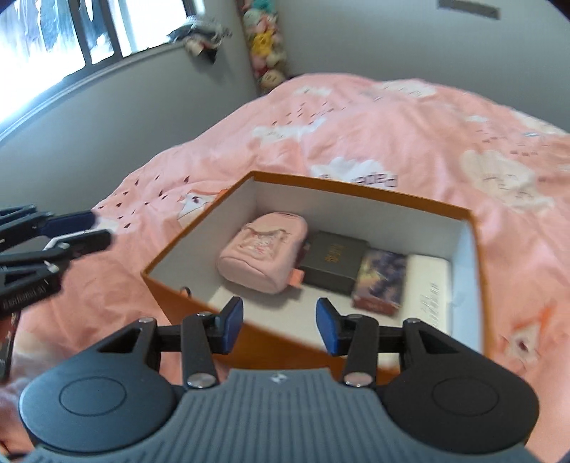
Operator: For the log: distance between the spot at pixel x=216, y=126 and the spot at pixel x=102, y=88? Use centimeters. No need to be exact. Use a full sentence.
Robot: The straight-line distance between the spot at pixel x=216, y=126 and the spot at pixel x=102, y=88 is 85 cm.
Operator: the depth at the spot at pixel x=157, y=194? Use centimeters. No need to be exact. Use a full sentence.
Robot: From where the picture was taken, the spot at pixel x=157, y=194 is about 52 cm away.
Operator: Now determine: the spot at pixel x=129, y=277 or the spot at pixel x=216, y=126, which is farther from the camera? Use a full sentence.
Robot: Of the pair the spot at pixel x=129, y=277 and the spot at pixel x=216, y=126, the one farther out is the spot at pixel x=216, y=126.
